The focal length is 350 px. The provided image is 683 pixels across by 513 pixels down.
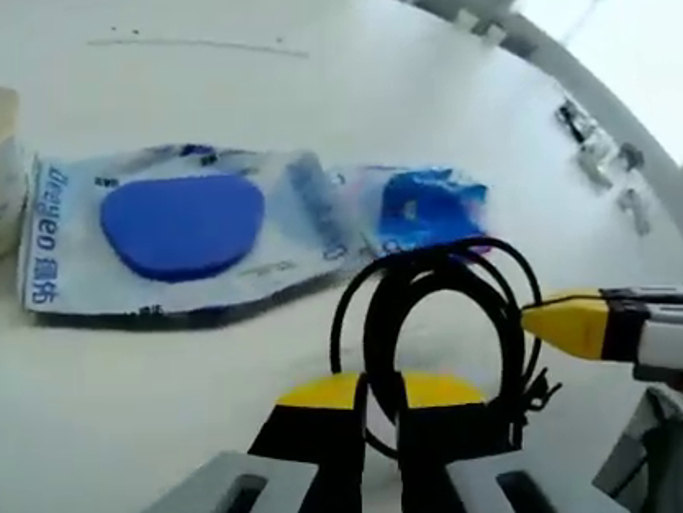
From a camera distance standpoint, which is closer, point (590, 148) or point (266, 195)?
point (266, 195)

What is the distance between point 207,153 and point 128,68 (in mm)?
165

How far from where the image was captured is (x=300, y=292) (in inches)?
8.54

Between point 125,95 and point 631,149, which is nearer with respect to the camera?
point 125,95

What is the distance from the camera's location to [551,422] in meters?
0.226

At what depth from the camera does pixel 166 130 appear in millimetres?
244

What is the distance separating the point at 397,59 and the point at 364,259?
434 millimetres

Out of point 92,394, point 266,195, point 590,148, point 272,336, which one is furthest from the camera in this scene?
point 590,148

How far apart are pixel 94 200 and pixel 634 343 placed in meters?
0.299

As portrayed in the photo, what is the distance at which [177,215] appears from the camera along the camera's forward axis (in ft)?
0.648

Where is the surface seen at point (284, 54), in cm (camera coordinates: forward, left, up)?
(38.0, 7.7, 25.0)

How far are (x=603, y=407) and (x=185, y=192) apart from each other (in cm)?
41.8

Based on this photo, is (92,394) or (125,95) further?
(125,95)

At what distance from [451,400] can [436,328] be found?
0.160 metres

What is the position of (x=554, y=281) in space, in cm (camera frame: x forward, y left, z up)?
(33.2, -23.4, -3.2)

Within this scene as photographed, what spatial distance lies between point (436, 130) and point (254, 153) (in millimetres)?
262

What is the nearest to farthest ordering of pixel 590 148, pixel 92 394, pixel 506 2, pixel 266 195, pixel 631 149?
pixel 92 394 → pixel 266 195 → pixel 590 148 → pixel 631 149 → pixel 506 2

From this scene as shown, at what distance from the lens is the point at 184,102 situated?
0.268 meters

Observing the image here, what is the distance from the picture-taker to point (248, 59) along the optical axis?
345 millimetres

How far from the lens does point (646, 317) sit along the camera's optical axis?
104mm

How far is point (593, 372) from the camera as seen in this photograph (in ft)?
0.907

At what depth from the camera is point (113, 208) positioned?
7.10 inches

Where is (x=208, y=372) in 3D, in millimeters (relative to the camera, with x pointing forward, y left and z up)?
(168, 71, -62)
